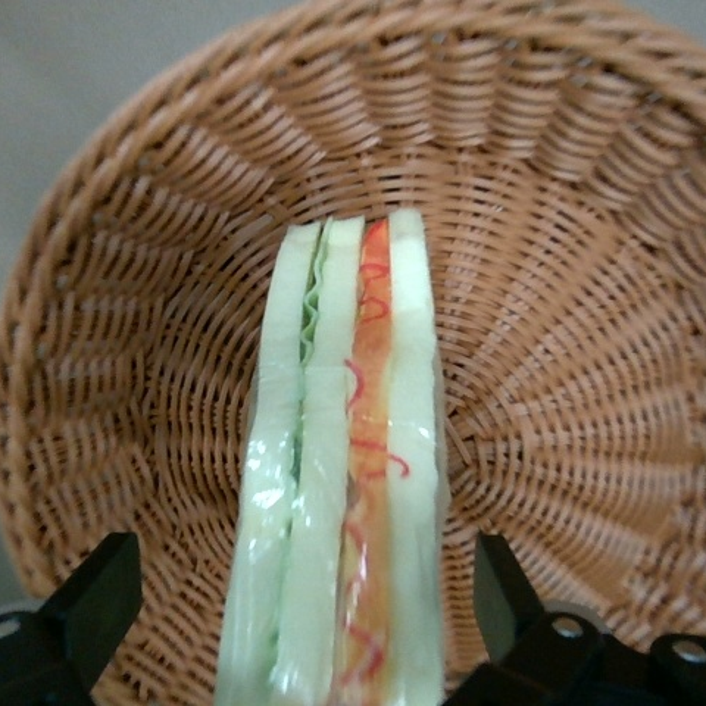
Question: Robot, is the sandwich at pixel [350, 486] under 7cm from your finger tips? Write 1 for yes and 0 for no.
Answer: 1

